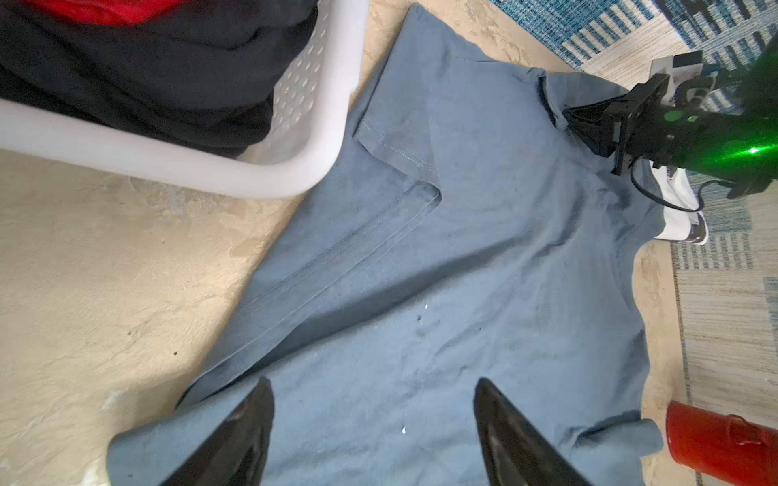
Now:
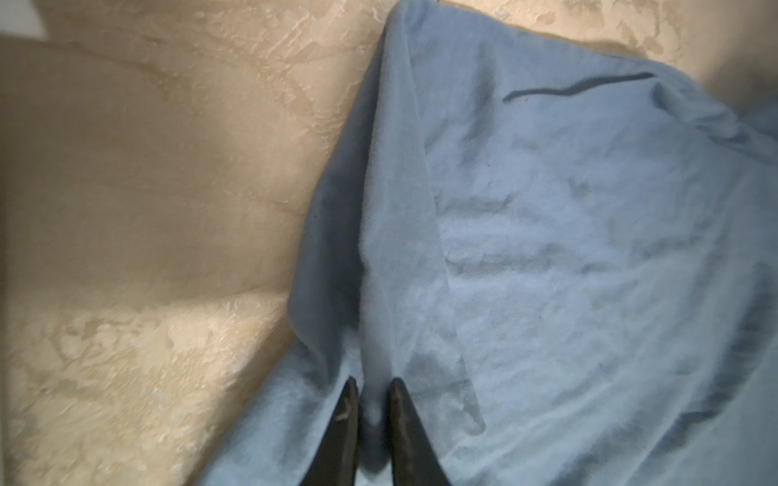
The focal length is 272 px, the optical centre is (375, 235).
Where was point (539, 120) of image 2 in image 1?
[473, 68]
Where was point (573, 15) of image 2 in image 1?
[484, 37]
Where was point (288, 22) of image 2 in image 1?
out of view
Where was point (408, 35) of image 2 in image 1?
[421, 15]
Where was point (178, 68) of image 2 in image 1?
out of view
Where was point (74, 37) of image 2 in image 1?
out of view
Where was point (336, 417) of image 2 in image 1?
on the gripper
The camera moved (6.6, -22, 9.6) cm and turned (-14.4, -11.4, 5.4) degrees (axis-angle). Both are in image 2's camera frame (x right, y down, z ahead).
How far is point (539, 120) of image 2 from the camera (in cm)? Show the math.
Same point in image 1: (473, 68)
Lens distortion: small, but non-square pixels can throw off triangulation
Estimated depth ~ 15.2 cm
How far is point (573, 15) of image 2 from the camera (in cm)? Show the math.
Same point in image 1: (484, 37)
Lens distortion: small, but non-square pixels can throw off triangulation
Estimated depth ~ 16.1 cm
